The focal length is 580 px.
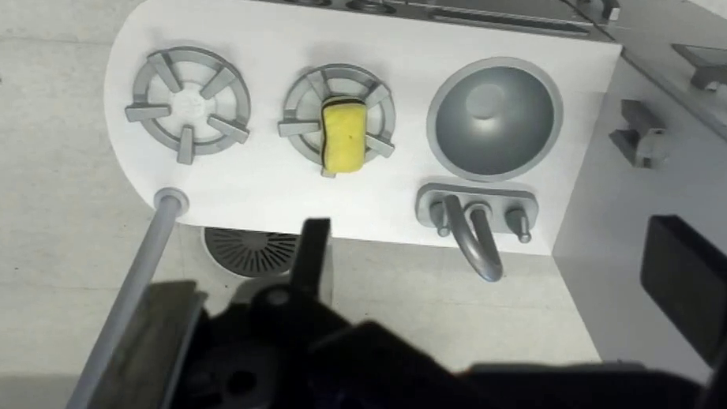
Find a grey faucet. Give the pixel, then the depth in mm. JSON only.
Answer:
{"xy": [473, 241], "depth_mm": 612}

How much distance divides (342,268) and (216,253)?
31.5 centimetres

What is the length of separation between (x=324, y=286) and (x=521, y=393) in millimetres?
57

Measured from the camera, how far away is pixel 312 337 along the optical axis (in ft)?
0.329

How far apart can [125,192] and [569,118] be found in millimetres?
957

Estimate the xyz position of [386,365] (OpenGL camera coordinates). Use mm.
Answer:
(4, -24, -88)

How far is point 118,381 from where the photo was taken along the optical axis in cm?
9.4

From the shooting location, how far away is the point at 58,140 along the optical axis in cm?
119.6

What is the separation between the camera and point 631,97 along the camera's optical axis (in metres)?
0.578

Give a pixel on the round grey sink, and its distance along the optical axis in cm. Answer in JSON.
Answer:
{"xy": [495, 137], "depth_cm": 69.0}

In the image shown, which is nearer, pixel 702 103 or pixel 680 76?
pixel 702 103

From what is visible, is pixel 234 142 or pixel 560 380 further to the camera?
pixel 234 142

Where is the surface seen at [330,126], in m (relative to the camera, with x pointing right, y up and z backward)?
(-0.034, 0.082, -0.608)

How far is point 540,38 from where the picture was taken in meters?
0.619

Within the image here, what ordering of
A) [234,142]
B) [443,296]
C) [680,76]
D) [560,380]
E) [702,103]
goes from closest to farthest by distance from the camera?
1. [560,380]
2. [702,103]
3. [680,76]
4. [234,142]
5. [443,296]

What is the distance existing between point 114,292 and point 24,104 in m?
0.479

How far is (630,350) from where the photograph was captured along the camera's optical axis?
54.7 cm

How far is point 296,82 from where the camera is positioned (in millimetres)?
664

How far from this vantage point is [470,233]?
24.67 inches
